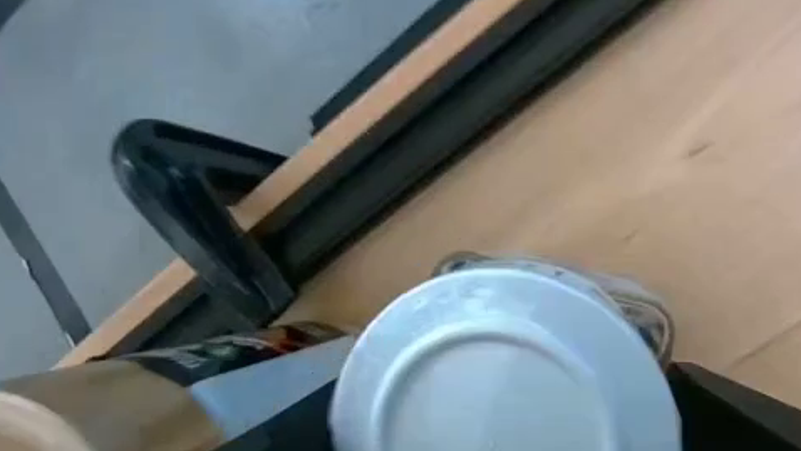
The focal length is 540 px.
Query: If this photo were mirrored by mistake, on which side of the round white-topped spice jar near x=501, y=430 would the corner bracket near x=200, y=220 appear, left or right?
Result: Right
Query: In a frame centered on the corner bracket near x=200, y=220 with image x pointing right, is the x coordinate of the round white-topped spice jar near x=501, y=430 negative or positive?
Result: Positive
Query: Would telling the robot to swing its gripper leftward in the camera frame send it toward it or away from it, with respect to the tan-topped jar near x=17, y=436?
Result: Toward it
